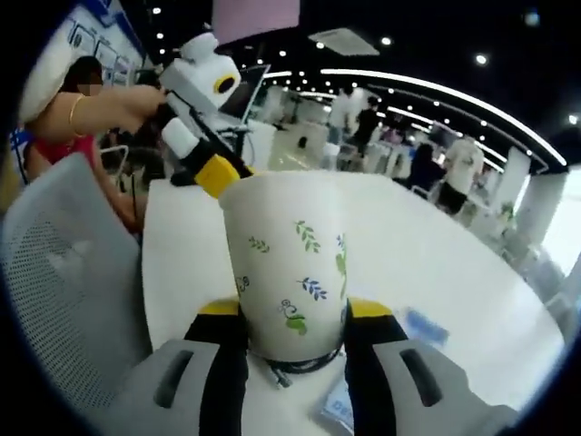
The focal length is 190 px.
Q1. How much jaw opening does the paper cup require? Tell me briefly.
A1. Measured across, the paper cup comes to 5.2 cm.

